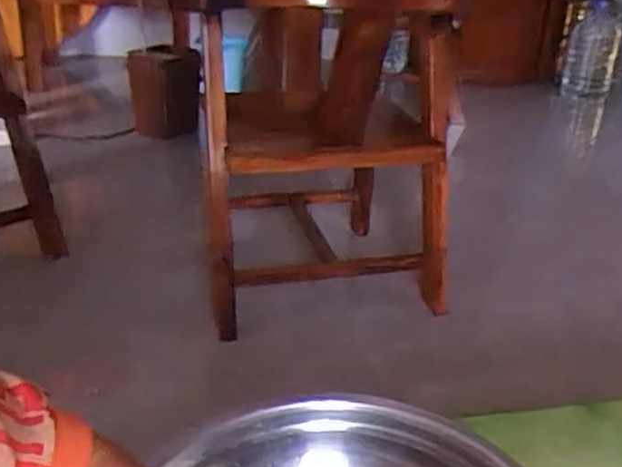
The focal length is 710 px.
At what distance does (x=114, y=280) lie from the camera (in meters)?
2.155

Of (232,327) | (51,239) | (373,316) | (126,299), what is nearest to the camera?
(232,327)

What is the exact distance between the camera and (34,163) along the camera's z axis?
5.952ft

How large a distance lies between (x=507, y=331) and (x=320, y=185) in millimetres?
777

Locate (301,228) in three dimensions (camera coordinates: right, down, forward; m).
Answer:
(-0.024, -0.012, 1.830)

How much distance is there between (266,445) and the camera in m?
0.496

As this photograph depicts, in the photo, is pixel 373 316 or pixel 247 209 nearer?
pixel 373 316

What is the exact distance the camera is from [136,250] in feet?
7.060

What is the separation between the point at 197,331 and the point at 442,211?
2.580 ft

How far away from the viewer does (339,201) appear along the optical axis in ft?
6.417

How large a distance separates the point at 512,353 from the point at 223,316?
2.192 ft

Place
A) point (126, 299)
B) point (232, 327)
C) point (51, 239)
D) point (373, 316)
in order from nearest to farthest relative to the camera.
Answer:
point (232, 327) → point (373, 316) → point (51, 239) → point (126, 299)

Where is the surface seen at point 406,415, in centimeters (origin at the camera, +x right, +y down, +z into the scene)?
(6.7, 12.8, 49.3)

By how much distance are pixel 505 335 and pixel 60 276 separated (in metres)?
1.356

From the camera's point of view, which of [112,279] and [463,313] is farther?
[112,279]

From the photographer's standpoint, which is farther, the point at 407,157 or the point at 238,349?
the point at 238,349

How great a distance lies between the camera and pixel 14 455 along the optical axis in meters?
0.289

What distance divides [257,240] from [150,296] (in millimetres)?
412

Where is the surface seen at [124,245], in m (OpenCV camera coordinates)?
(-0.562, 0.036, 2.178)

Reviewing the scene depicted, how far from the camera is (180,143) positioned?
8.555 feet

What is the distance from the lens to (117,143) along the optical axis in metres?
2.755

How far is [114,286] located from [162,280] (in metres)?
0.165

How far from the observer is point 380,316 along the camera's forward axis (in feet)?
5.505
